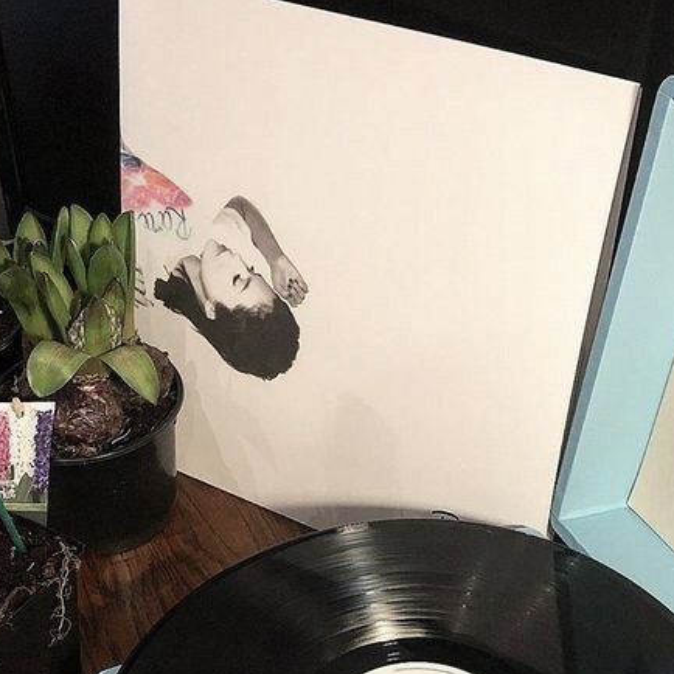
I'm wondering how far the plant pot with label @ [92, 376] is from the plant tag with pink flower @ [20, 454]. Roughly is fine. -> 3 inches
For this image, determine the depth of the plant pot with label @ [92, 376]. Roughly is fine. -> 38 inches
